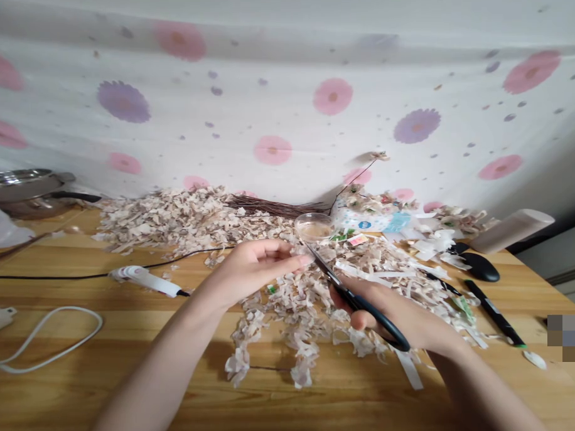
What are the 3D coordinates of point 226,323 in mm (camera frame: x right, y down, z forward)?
(-104, 246, 344)

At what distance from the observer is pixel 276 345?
0.32 m

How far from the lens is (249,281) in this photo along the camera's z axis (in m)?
0.18

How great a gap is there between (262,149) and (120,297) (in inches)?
19.38

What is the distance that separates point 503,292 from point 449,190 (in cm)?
36.2

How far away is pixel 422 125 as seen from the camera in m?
0.43

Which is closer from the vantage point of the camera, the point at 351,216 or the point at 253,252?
the point at 253,252

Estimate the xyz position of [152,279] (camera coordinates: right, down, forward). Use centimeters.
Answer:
(-23.5, 14.9, 34.8)

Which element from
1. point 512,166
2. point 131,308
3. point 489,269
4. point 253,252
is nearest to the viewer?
point 253,252

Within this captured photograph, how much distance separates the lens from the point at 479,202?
63.3 cm

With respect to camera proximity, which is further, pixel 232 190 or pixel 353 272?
pixel 232 190

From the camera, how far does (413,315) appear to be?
19.1 cm

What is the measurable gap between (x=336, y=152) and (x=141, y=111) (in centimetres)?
43.4

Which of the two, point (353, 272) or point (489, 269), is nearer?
point (353, 272)

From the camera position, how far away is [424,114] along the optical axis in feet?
1.35

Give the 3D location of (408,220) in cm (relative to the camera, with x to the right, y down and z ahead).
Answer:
(32.7, 1.9, 53.1)

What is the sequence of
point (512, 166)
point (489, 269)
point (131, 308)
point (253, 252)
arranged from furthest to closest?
point (512, 166) → point (489, 269) → point (131, 308) → point (253, 252)

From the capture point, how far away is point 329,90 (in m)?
0.38

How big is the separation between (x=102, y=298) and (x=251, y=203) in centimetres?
39.0

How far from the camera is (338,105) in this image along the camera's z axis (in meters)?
0.40

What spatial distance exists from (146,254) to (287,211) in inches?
14.68

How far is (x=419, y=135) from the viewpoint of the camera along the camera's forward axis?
45.1 centimetres

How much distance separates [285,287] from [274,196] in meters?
0.34
